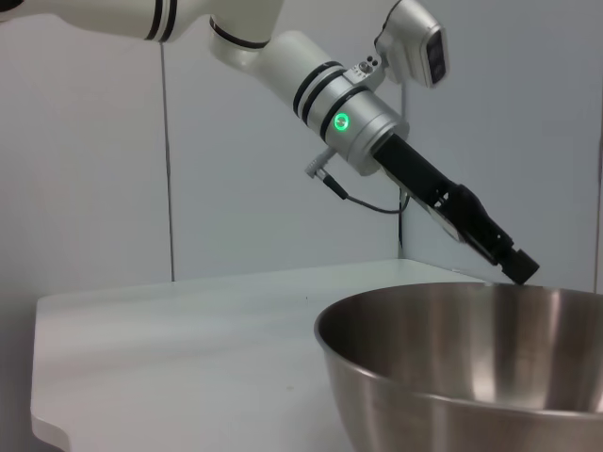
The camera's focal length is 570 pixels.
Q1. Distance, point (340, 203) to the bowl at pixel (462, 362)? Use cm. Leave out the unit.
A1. 61.1

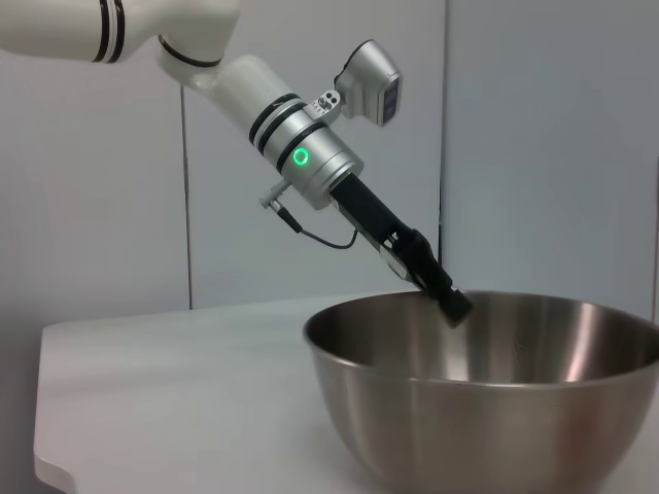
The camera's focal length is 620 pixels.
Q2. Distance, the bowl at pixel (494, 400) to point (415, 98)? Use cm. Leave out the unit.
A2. 75.9

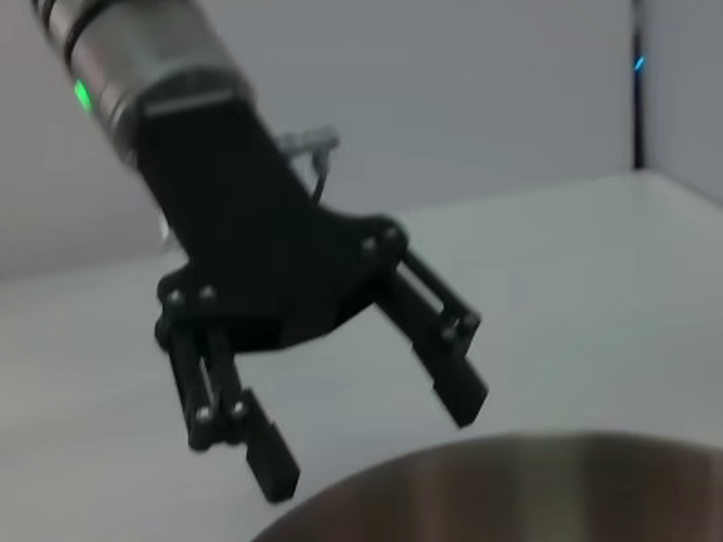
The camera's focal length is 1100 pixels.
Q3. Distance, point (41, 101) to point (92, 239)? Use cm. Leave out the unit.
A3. 11.4

